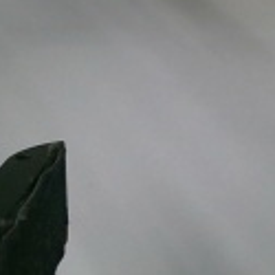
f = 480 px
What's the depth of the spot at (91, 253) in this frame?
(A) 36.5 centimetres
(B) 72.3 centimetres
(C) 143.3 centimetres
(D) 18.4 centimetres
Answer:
D
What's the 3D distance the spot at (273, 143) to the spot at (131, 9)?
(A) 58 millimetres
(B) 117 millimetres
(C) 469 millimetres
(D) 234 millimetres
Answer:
B
